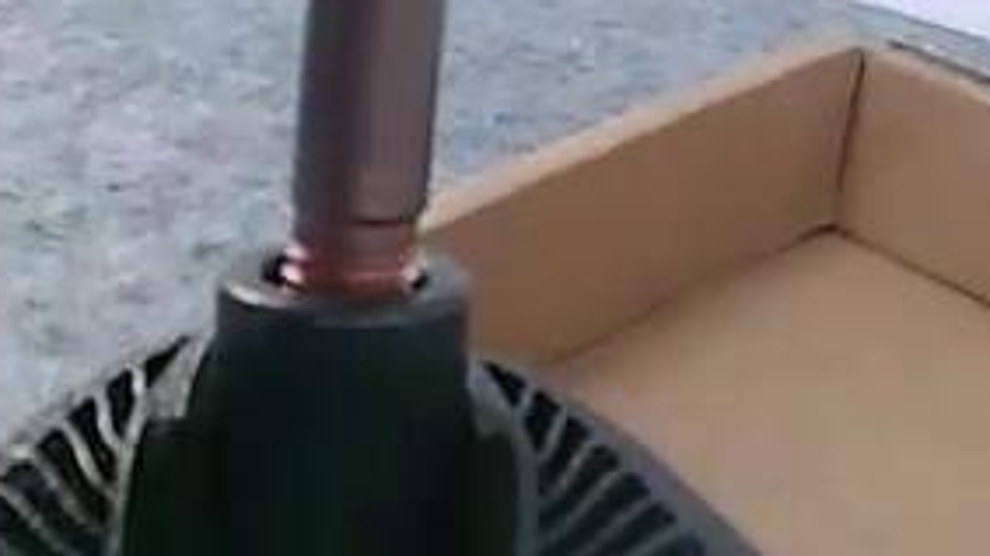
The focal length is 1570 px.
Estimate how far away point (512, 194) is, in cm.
23.6
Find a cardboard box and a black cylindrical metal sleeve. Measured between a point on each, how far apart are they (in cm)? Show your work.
Cardboard box: at (844, 278), depth ≈ 30.0 cm
Black cylindrical metal sleeve: at (334, 403), depth ≈ 11.5 cm
Gap across the image ≈ 8.7 cm
Depth gap = 30.0 - 11.5 = 18.5 cm
Distance = sqrt(gap across the image^2 + depth gap^2) = sqrt(8.7^2 + 18.5^2) = 20.4 cm
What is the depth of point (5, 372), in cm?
24.9
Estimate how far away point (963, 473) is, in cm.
25.3
